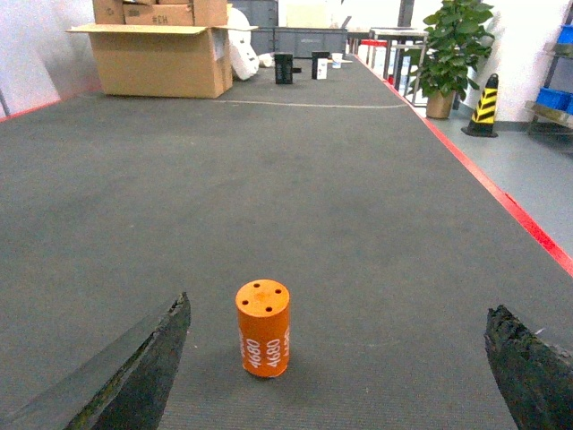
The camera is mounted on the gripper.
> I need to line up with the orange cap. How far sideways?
Left by 3.5 cm
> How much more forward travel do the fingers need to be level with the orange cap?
13.0 cm
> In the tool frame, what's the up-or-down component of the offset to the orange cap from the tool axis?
Down by 14.8 cm
